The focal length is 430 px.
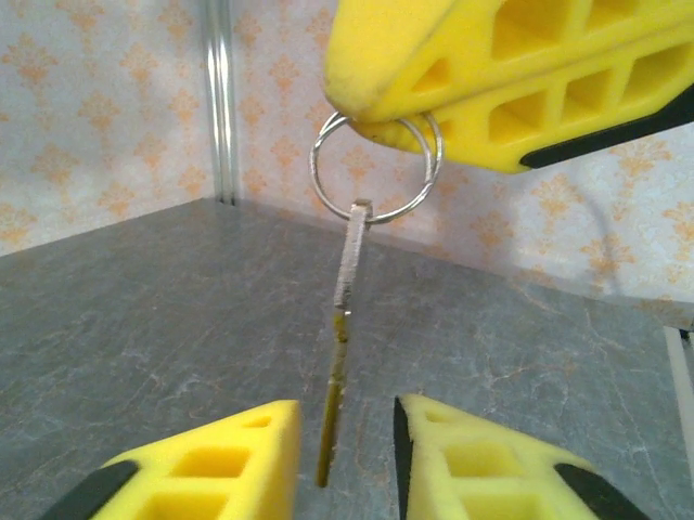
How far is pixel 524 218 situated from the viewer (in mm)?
557

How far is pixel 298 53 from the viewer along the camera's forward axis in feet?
2.111

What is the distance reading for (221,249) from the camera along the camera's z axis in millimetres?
566

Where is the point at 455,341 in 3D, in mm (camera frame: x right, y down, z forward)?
(107, 76, 399)

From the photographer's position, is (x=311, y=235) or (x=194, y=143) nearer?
(x=311, y=235)

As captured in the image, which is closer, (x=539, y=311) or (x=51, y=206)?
(x=539, y=311)

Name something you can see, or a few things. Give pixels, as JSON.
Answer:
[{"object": "hanging key", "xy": [345, 271]}]

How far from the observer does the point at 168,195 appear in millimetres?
716

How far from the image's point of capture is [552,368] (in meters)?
0.367

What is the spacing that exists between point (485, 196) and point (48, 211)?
0.581m

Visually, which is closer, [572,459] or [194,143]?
[572,459]

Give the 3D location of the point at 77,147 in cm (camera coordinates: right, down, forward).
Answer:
(-35.6, -15.3, 57.0)

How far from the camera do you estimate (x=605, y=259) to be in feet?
1.718

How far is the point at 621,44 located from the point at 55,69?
645mm

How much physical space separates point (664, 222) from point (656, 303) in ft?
0.334

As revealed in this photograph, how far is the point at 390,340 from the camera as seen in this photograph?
0.396 meters

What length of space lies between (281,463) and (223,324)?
1.143 feet

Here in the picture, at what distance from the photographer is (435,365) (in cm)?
36.5
